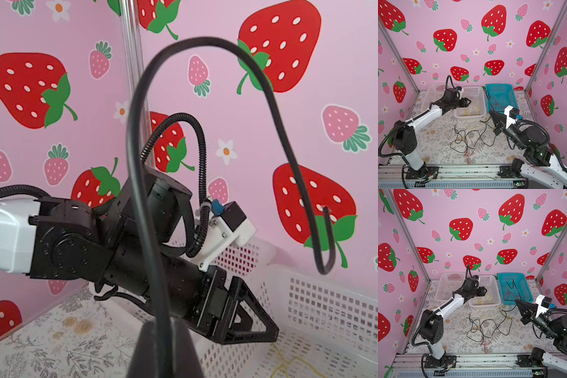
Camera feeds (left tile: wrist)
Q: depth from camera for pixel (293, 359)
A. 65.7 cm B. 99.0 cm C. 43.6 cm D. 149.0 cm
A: A. 65.7 cm
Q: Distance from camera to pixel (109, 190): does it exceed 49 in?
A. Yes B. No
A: B. No
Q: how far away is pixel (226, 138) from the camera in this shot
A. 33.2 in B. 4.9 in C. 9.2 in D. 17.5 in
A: A. 33.2 in
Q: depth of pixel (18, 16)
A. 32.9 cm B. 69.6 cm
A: B. 69.6 cm
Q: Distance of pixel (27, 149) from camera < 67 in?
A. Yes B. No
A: A. Yes
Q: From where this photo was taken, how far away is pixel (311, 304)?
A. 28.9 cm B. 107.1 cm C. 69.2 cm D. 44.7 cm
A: C. 69.2 cm
